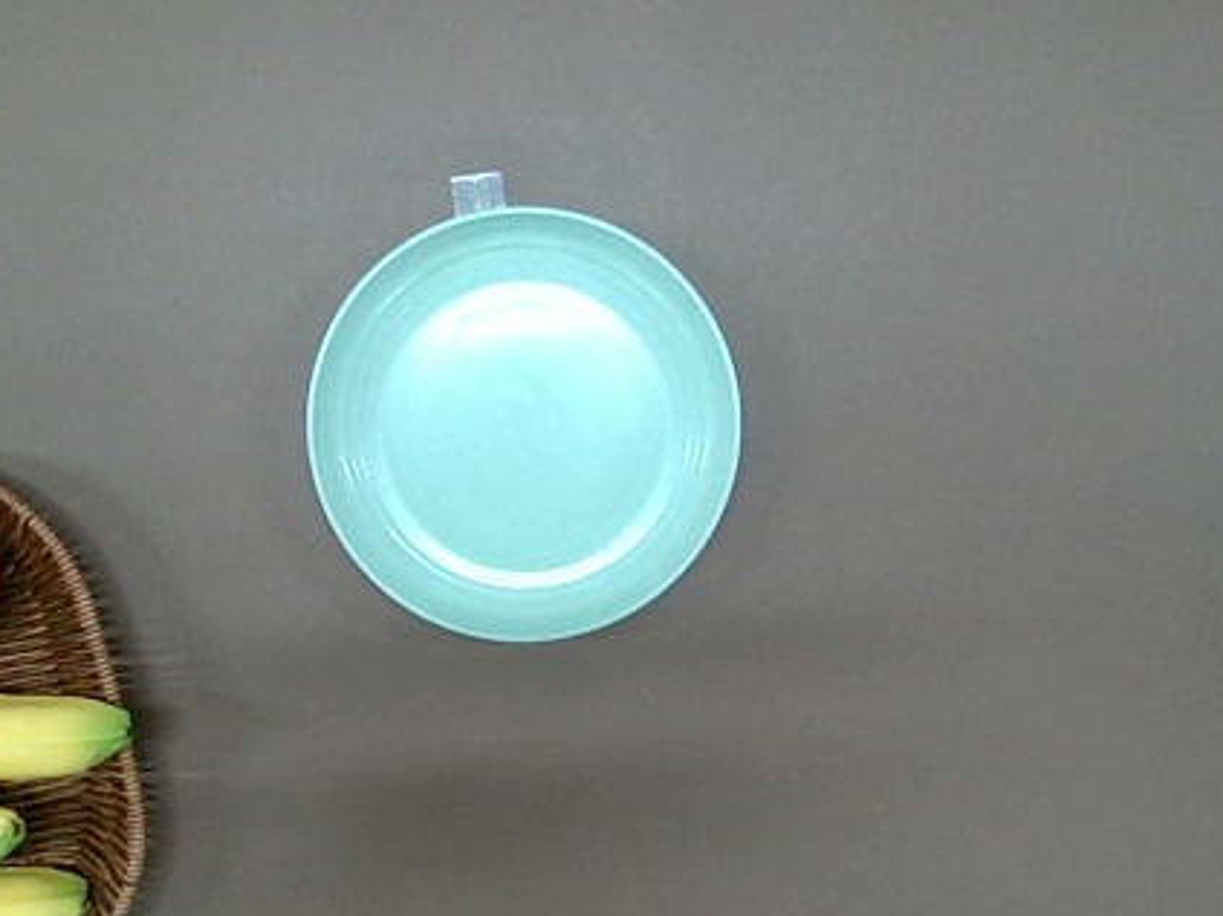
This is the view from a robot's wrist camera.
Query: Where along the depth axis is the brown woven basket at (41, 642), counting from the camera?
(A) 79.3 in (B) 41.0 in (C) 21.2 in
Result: (C)
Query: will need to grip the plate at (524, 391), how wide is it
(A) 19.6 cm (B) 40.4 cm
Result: (A)
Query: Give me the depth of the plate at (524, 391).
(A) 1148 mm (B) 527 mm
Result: (B)
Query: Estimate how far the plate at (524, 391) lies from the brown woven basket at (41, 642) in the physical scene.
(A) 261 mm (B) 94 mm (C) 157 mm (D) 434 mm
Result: (A)
